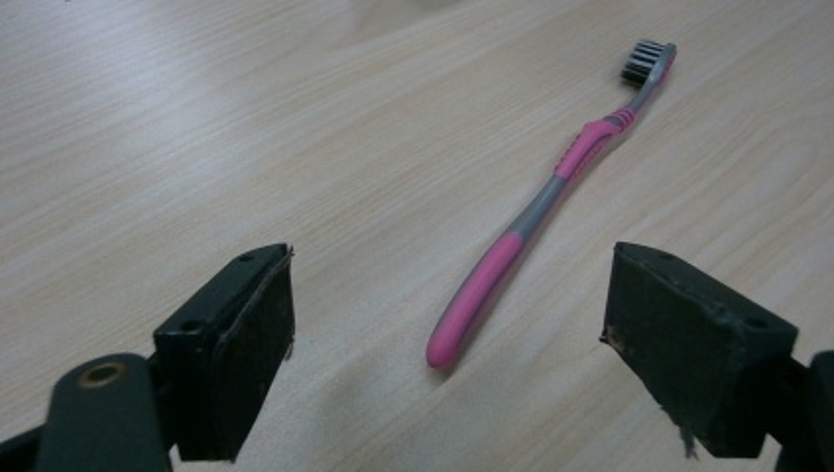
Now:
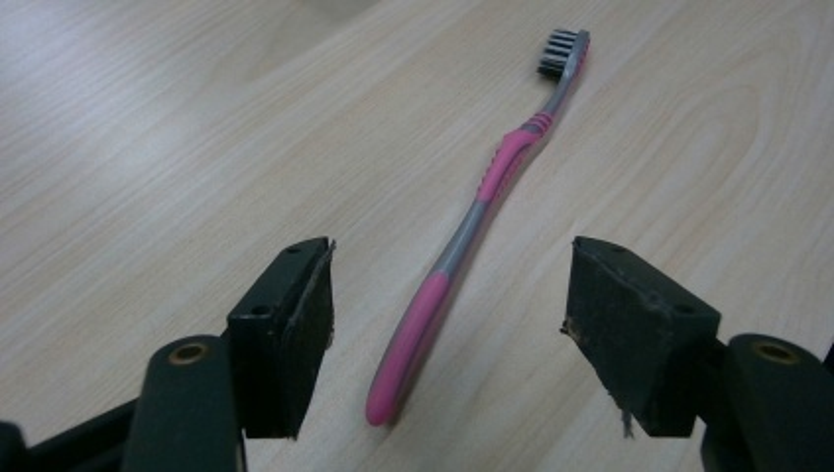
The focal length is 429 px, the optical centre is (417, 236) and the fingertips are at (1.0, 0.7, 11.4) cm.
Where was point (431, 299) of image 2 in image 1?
[504, 257]
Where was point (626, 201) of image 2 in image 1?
[703, 203]
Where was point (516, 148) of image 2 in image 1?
[597, 135]
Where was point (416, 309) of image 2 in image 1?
[487, 264]
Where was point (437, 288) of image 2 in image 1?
[511, 247]
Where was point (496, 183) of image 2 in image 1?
[575, 164]
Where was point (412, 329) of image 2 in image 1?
[481, 282]
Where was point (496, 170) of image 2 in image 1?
[577, 151]
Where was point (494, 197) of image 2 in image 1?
[572, 177]
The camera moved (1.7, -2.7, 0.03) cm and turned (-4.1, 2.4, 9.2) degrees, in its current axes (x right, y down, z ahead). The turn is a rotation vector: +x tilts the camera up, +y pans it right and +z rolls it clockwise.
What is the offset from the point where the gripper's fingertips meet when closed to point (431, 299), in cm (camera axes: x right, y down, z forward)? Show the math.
Match in image 1: (504, 257)
Lens distortion: small
Corrected for the turn = (504, 257) rotated by (4.1, -2.4, -9.2) degrees = (485, 214)
Shift in y = 214 - 299 = -85 px
Pixels from centre = 214 - 236 = -22 px
Depth = (focal length * move down - pixels from centre * move ahead) / shift = (429 * (-2.7) - (-22) * 0.03) / (-85) = (-1158.3 - (-0.66)) / (-85) = -1157.64 / (-85) = 13.6 cm
Right of the camera = (x - centre x) * depth / focal length = (431 - 417) * 13.6 / 429 = 0.4 cm
Down from the camera = (y - centre y) * depth / focal length = (299 - 236) * 13.6 / 429 = 2.0 cm
Offset = (right, down, depth) - fingertips = (0.4, 2.0, 13.6) - (1.0, 0.7, 11.4) = (-0.6, 1.3, 2.2) cm
Between the fingers? no
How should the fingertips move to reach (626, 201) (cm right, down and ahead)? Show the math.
Match in image 1: (703, 203)
Lens distortion: small
Corrected for the turn = (703, 203) rotated by (4.1, -2.4, -9.2) degrees = (670, 130)
Shift in y = 130 - 201 = -71 px
Pixels from centre = 130 - 236 = -106 px
Depth = (focal length * move down - pixels from centre * move ahead) / shift = (429 * (-2.7) - (-106) * 0.03) / (-71) = (-1158.3 - (-3.18)) / (-71) = -1155.12 / (-71) = 16.3 cm
Right of the camera = (x - centre x) * depth / focal length = (626 - 417) * 16.3 / 429 = 7.9 cm
Down from the camera = (y - centre y) * depth / focal length = (201 - 236) * 16.3 / 429 = -1.3 cm
Offset = (right, down, depth) - fingertips = (7.9, -1.3, 16.3) - (1.0, 0.7, 11.4) = (6.9, -2.0, 4.9) cm
Between the fingers? no
